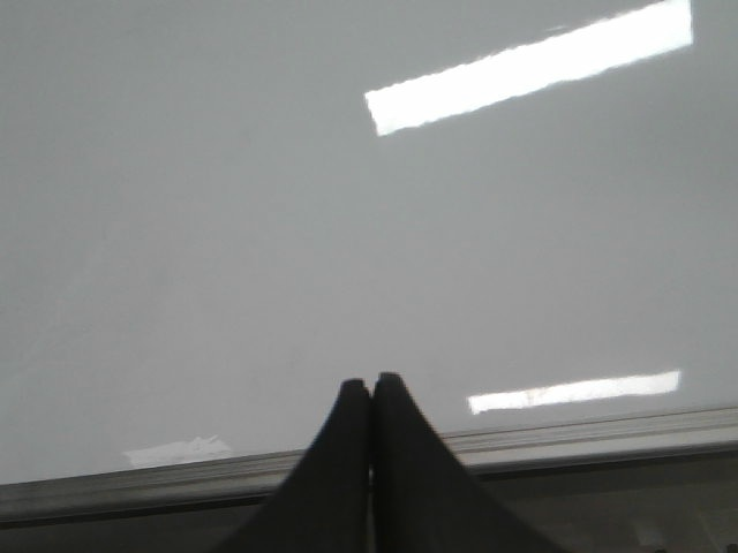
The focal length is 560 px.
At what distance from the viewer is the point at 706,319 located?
11.04 inches

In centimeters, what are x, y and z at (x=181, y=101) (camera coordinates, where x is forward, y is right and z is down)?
(38.9, -13.2, -11.1)

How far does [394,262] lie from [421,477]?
249mm

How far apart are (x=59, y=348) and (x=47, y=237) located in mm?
79

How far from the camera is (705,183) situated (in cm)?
29.3

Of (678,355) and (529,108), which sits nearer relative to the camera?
(678,355)

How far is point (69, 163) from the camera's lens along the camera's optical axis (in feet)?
1.320

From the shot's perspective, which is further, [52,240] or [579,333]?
[52,240]

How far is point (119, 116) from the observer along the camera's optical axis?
1.312 ft

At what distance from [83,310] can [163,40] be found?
19.6 centimetres

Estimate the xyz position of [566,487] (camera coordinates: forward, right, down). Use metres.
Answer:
(0.290, 0.098, 0.114)

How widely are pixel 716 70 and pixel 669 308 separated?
0.430ft

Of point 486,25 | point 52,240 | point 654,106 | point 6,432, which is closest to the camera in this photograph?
point 654,106

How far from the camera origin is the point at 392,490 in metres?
0.075

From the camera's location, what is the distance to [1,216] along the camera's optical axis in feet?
1.345

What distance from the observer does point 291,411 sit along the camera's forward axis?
1.051 feet

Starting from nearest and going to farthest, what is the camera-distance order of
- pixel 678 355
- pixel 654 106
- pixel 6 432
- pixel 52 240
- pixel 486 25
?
pixel 678 355, pixel 654 106, pixel 486 25, pixel 6 432, pixel 52 240

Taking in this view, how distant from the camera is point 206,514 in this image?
32.9cm

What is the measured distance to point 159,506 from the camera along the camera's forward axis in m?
0.325

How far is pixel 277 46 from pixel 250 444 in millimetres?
254

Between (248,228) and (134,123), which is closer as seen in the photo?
(248,228)

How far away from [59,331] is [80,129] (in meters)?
0.144

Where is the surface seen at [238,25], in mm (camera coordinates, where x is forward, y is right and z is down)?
(391, -93, -164)
